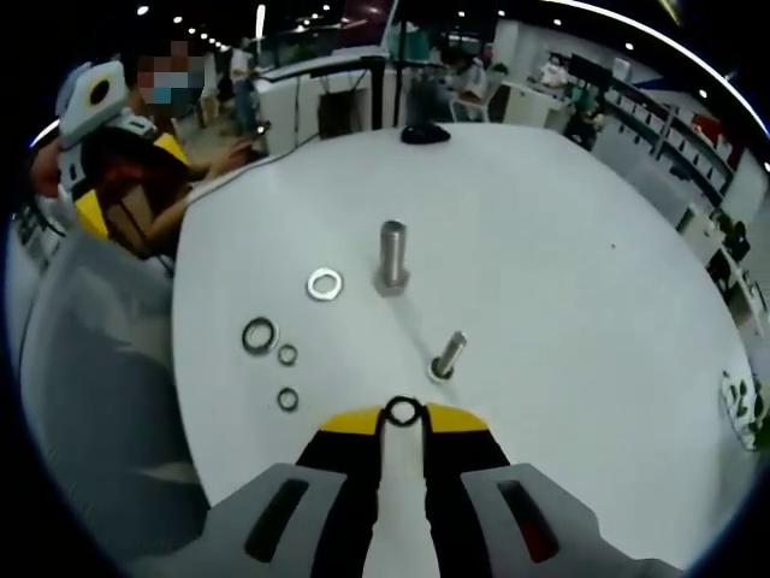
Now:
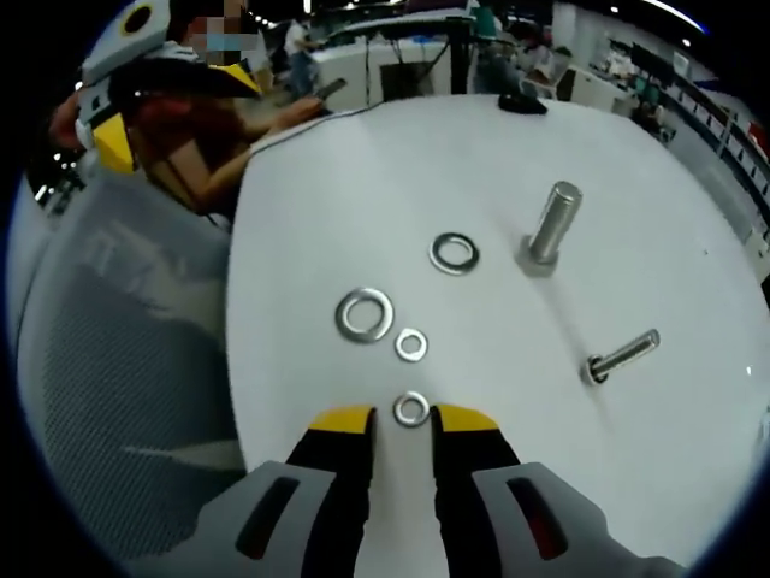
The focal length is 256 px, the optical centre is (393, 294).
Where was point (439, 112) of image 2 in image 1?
[347, 152]
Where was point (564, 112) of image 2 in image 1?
[471, 135]
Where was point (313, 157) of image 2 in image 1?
[234, 207]
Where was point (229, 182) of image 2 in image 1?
[171, 227]
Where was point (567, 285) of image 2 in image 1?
[421, 301]
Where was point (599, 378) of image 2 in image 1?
[442, 374]
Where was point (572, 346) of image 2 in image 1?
[420, 350]
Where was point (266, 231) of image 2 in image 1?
[198, 276]
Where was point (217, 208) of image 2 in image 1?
[162, 250]
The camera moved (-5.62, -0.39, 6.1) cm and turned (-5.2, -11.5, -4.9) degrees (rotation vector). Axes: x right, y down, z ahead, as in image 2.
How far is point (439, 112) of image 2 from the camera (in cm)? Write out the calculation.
Same point in image 1: (347, 152)
Lens distortion: too large to triangulate
Depth ~ 31.8 cm
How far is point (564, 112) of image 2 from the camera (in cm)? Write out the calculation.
Same point in image 1: (471, 135)
Lens distortion: too large to triangulate
Depth ~ 35.5 cm
